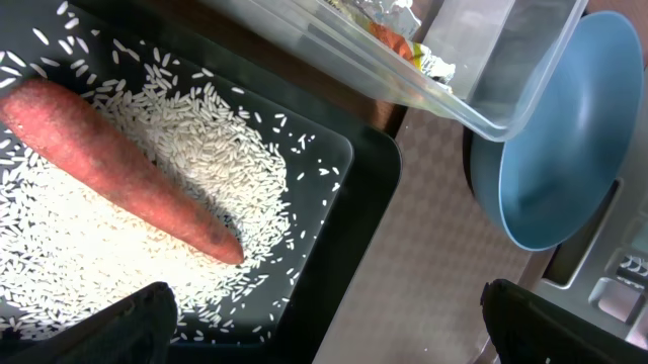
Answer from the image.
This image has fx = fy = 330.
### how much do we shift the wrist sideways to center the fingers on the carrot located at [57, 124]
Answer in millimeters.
Best guess: 104 mm left.

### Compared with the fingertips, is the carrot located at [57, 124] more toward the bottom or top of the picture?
The carrot located at [57, 124] is nearer the top of the picture than the fingertips.

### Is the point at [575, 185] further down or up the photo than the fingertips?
In the photo, the point at [575, 185] appears further up.

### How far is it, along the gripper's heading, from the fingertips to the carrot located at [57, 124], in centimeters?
About 5.2 cm, forward only.

